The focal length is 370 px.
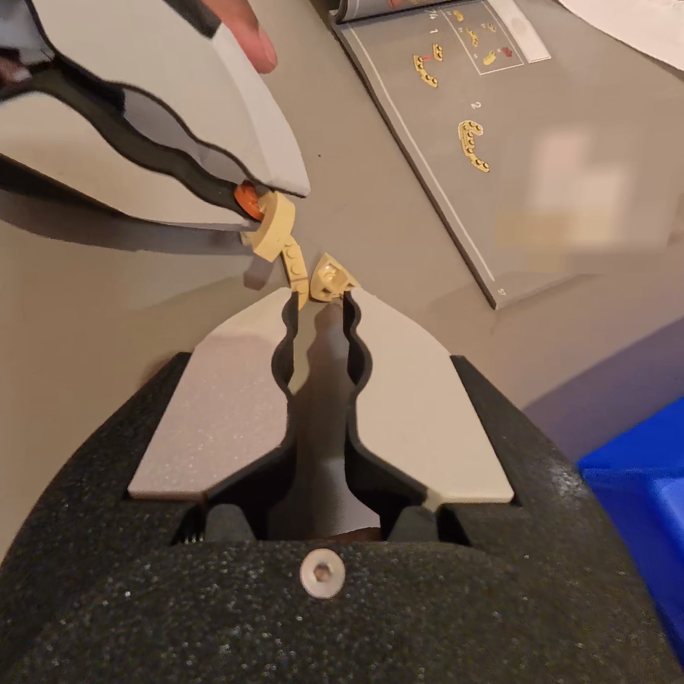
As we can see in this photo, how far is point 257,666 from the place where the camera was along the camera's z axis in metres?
0.044

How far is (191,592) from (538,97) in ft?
0.915

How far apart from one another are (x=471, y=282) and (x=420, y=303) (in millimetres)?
29

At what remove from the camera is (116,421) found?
0.074 m

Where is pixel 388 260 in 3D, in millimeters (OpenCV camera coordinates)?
(22, -40, 175)

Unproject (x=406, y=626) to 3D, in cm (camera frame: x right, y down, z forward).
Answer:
(0.8, 3.4, 4.8)

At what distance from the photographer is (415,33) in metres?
0.208

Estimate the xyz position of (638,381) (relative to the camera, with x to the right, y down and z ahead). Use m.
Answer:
(0.136, 0.017, 0.180)

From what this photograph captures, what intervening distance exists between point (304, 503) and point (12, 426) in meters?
0.112

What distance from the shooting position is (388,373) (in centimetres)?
9.1

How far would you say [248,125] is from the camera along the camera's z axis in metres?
0.105

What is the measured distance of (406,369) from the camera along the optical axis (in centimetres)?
9.2

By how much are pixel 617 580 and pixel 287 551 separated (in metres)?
0.048

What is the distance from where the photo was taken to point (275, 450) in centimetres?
7.1

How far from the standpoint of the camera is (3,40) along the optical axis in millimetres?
94

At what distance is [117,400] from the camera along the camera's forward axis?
0.459 ft

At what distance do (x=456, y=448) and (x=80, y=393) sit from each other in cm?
13.9
